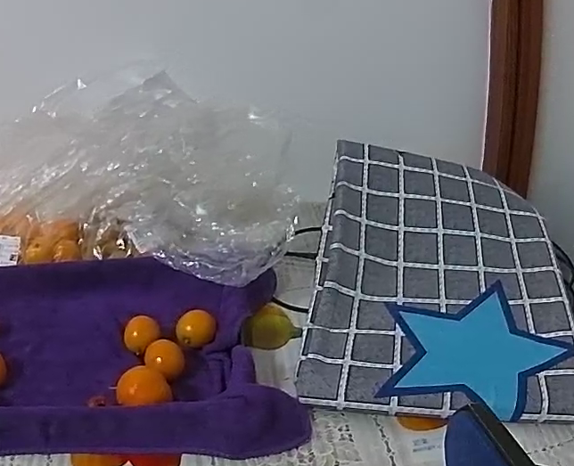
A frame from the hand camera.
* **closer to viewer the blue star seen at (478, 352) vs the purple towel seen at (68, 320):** The blue star
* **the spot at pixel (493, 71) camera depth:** 68.9 cm
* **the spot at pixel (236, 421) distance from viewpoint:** 36.3 cm
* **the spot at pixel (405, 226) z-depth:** 54.5 cm
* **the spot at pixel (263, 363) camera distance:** 45.6 cm
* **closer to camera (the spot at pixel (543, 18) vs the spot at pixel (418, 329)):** The spot at pixel (418, 329)
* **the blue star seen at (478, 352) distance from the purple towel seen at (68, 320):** 37.7 cm
